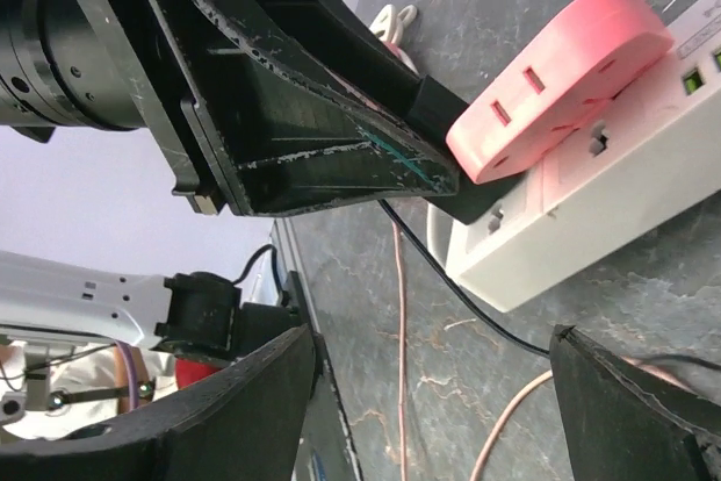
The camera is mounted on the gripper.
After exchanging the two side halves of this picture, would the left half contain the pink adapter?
yes
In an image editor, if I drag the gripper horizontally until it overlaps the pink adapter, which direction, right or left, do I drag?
right
